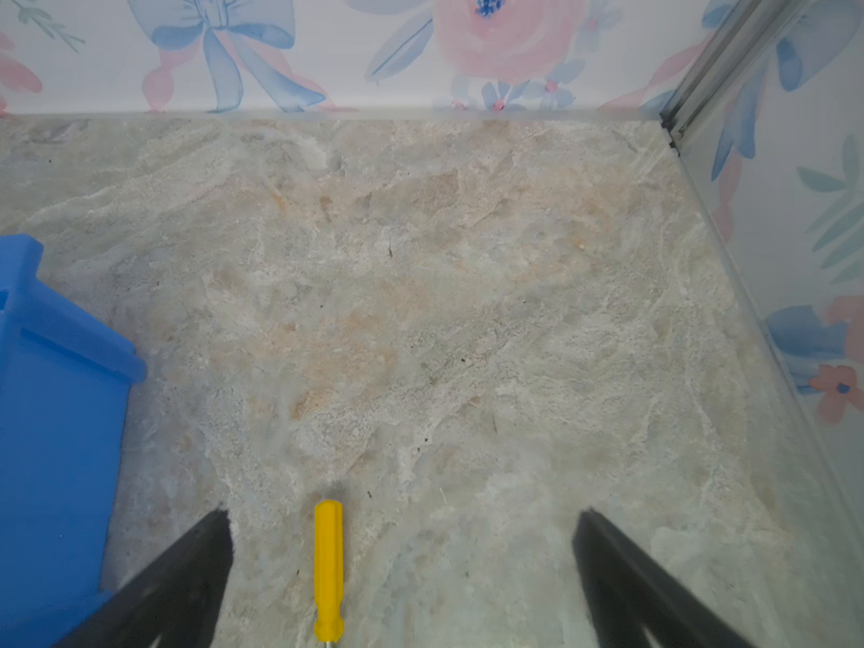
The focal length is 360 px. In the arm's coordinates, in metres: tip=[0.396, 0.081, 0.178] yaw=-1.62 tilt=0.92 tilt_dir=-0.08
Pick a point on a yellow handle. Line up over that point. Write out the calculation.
Yellow handle: pixel (328, 566)
Spot straight below the gripper: (393, 517)
Offset right in the picture ~ -0.040 m
Offset up in the picture ~ -0.024 m
Picture right, in the arm's axes = (cos(yaw), sin(yaw)) = (cos(-1.62), sin(-1.62)) = (-0.049, -0.999)
Picture up, in the arm's axes = (-sin(yaw), cos(yaw)) = (0.999, -0.049)
Move = offset right * picture right + offset up * picture up = -0.040 * (-0.049, -0.999) + (-0.024) * (0.999, -0.049) = (-0.022, 0.041) m
Goal = tip + move = (0.396, 0.081) + (-0.022, 0.041) = (0.374, 0.122) m
Length of the move = sqrt((-0.022)**2 + 0.041**2) = 0.047 m
Lined up before moving (within 0.02 m)? 0.047 >= 0.02, so no
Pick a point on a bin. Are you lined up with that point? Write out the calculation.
Bin: pixel (14, 420)
Spot straight below the gripper: (393, 517)
Offset right in the picture ~ -0.180 m
Offset up in the picture ~ 0.042 m
Picture right, in the arm's axes = (cos(yaw), sin(yaw)) = (cos(-1.62), sin(-1.62)) = (-0.049, -0.999)
Picture up, in the arm's axes = (-sin(yaw), cos(yaw)) = (0.999, -0.049)
Move = offset right * picture right + offset up * picture up = -0.180 * (-0.049, -0.999) + 0.042 * (0.999, -0.049) = (0.051, 0.178) m
Goal = tip + move = (0.396, 0.081) + (0.051, 0.178) = (0.447, 0.259) m
Length of the move = sqrt(0.051**2 + 0.178**2) = 0.185 m
Lined up (within 0.02 m)? 0.185 >= 0.02, so no
